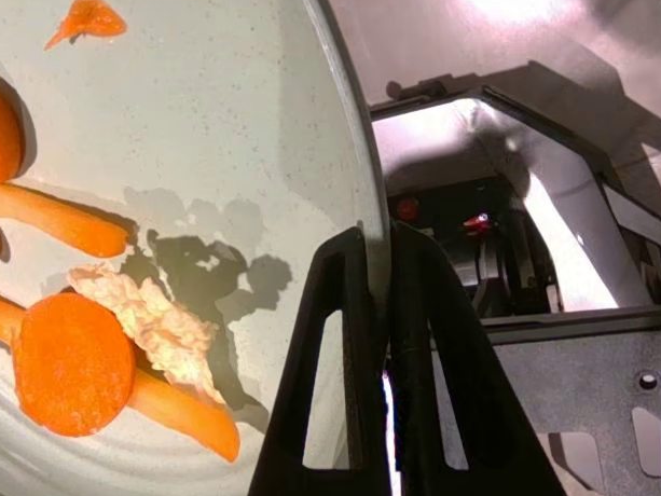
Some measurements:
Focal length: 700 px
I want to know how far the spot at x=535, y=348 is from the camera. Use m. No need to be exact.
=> 0.33
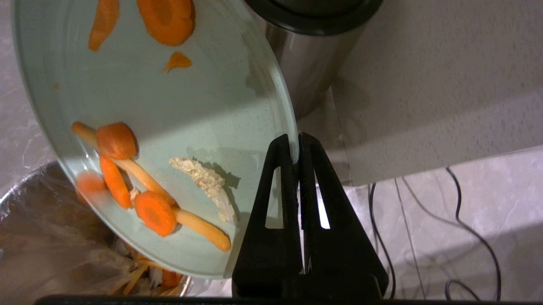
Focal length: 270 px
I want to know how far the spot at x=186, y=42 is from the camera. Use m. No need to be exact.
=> 0.15
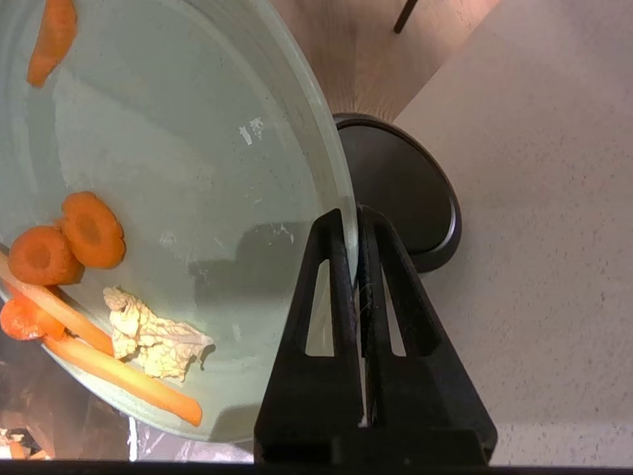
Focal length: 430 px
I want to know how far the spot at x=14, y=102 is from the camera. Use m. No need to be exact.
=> 0.18
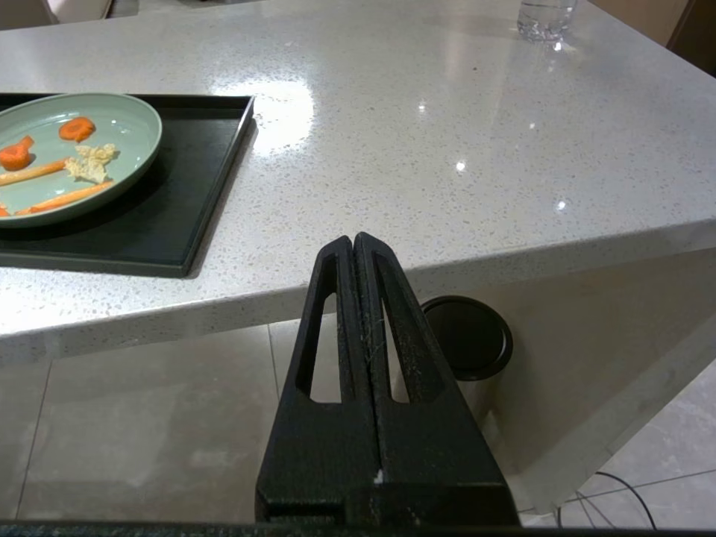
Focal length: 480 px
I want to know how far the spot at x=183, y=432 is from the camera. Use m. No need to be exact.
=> 1.06
